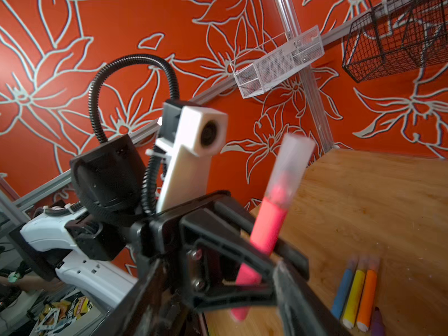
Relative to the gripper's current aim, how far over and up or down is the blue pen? right by 0.214 metres, down by 0.272 metres
